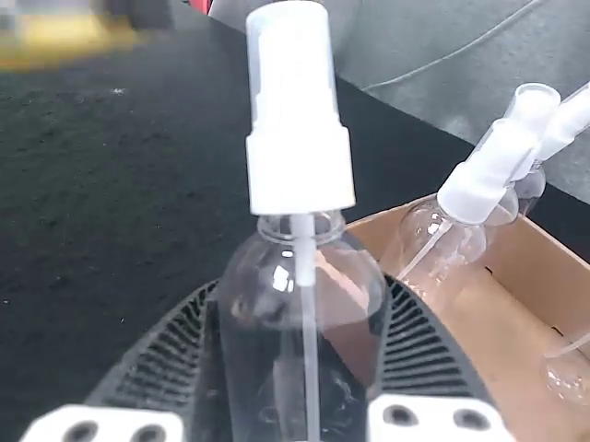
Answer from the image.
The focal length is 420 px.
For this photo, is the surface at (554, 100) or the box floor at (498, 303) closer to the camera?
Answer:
surface at (554, 100)
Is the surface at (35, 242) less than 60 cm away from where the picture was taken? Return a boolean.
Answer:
True
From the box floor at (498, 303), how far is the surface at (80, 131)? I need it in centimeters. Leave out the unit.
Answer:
33.3
